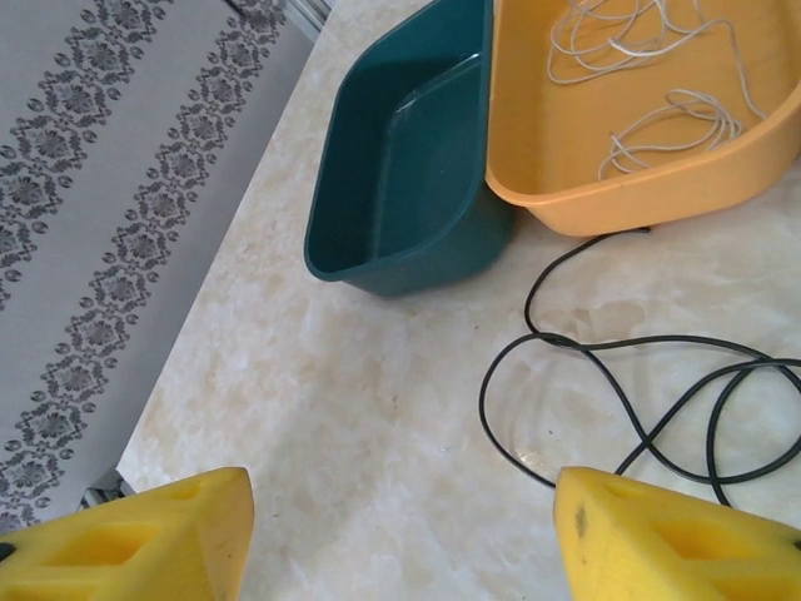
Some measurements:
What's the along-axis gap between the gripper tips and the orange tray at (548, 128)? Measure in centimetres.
30.5
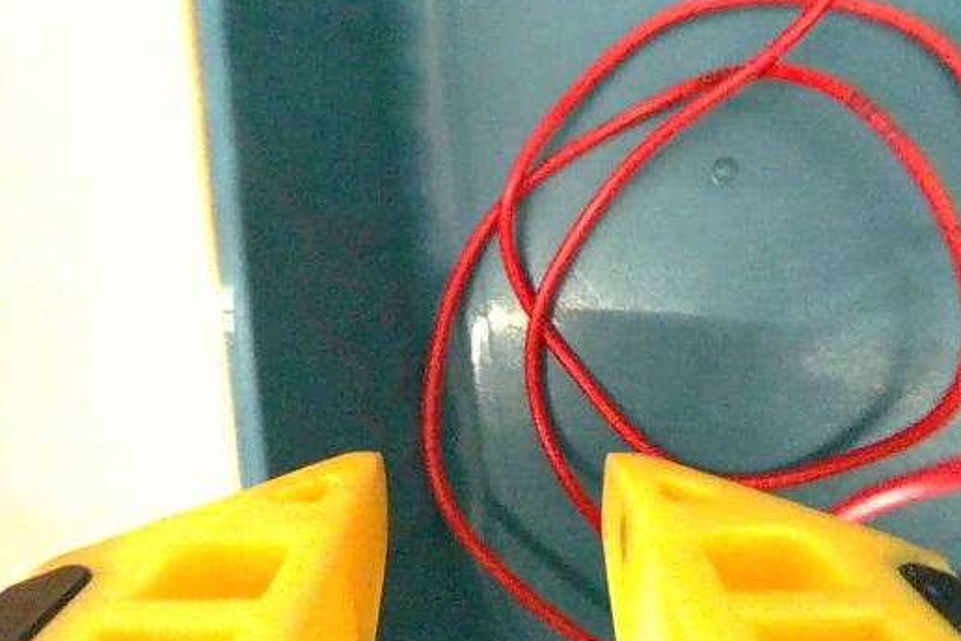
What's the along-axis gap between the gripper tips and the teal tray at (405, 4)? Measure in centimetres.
11.4
